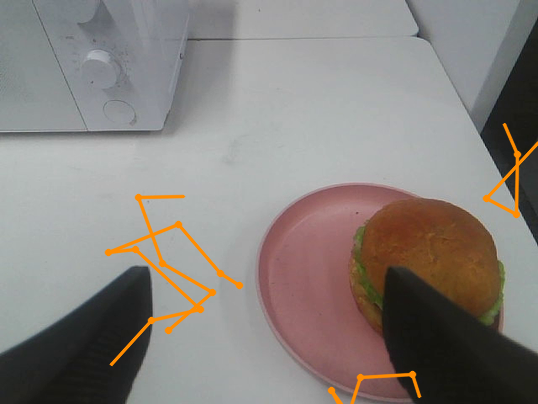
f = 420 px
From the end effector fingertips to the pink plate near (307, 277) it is 27.8 cm.
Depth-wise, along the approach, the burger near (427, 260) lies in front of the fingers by 15.1 cm.
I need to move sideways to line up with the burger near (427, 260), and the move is 11.3 cm to the right.
